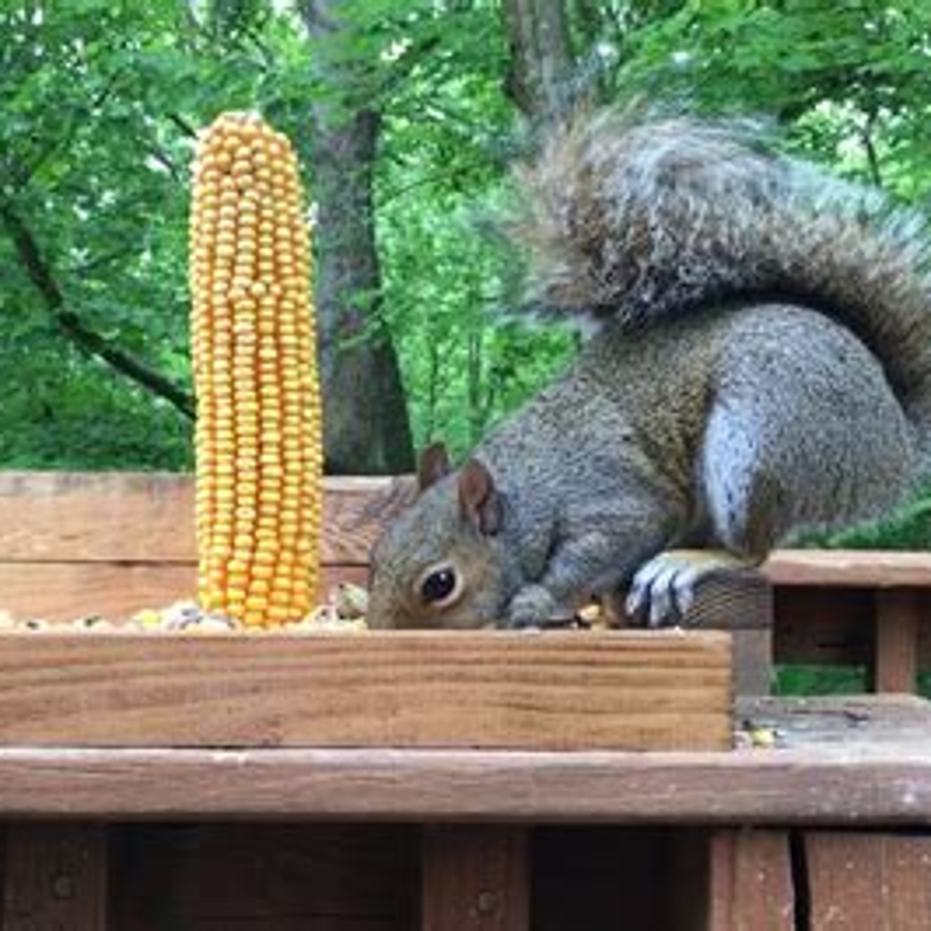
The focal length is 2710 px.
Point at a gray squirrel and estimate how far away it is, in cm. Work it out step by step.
Pixel: (684, 383)
Edge pixels: (383, 628), (880, 201)
Size in the image = sqrt((880 - 383)**2 + (628 - 201)**2) = 655 px
Physical size ~ 27.2 cm
Depth = focal length * physical size / size in the image = 2710 * 27.2 / 655 = 112.5 cm
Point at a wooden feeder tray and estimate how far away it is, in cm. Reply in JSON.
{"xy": [187, 670], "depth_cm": 84.8}
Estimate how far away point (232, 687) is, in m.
0.848
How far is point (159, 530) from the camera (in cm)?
128.4
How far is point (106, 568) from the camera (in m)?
1.276
